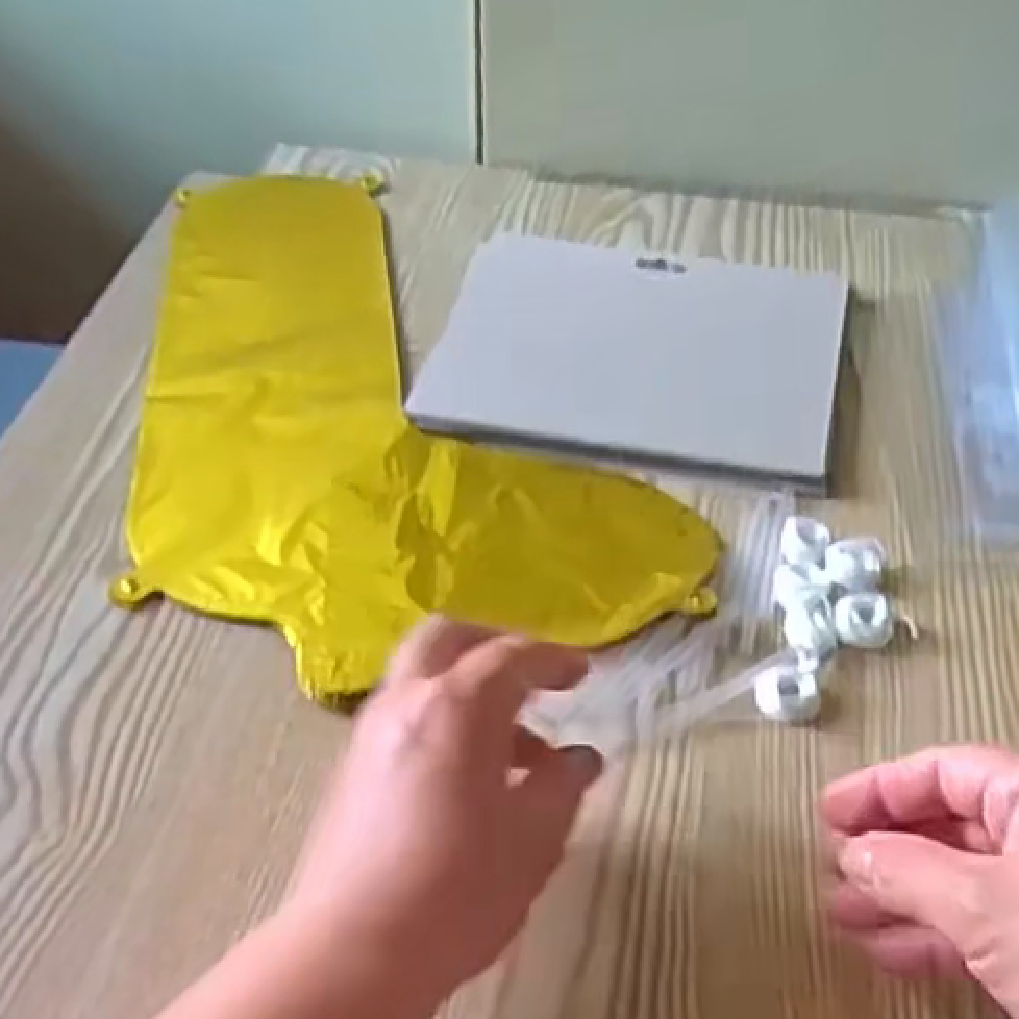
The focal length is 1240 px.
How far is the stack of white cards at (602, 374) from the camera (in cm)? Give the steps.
Edges: (434, 343), (836, 400)
Actual span ~ 20.0 cm
Apparent span = sqrt((836 - 434)**2 + (400 - 343)**2) = 406 px
Distance = focal length * actual span / apparent span = 1240 * 20.0 / 406 = 61.1 cm
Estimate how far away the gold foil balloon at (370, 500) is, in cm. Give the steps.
Edges: (124, 540), (720, 540)
Actual span ~ 29.4 cm
Apparent span = 720 - 124 = 596 px
Distance = focal length * actual span / apparent span = 1240 * 29.4 / 596 = 61.2 cm
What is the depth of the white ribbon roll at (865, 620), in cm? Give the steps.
Edges: (833, 620), (896, 620)
Actual span ~ 2.5 cm
Apparent span = 896 - 833 = 63 px
Distance = focal length * actual span / apparent span = 1240 * 2.5 / 63 = 49.2 cm
